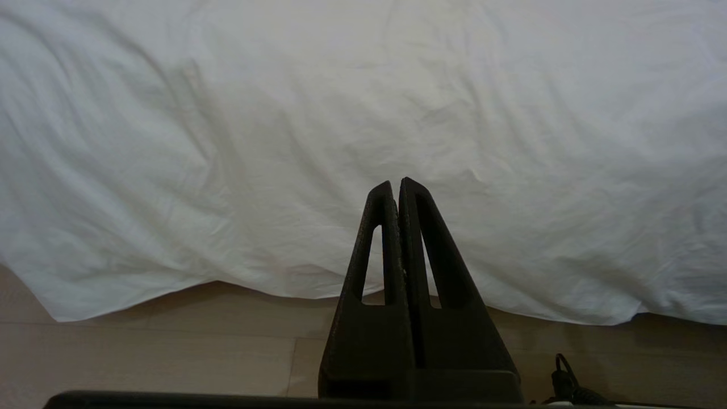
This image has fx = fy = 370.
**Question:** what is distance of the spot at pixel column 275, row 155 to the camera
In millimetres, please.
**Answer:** approximately 414 mm

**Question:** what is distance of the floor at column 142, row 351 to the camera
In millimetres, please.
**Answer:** approximately 753 mm

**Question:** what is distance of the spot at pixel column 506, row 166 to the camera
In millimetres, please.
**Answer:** approximately 397 mm

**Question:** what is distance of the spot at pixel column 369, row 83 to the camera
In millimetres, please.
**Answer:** approximately 387 mm

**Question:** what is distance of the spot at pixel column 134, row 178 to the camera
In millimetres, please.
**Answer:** approximately 450 mm

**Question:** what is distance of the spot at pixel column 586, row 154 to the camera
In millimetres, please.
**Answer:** approximately 383 mm

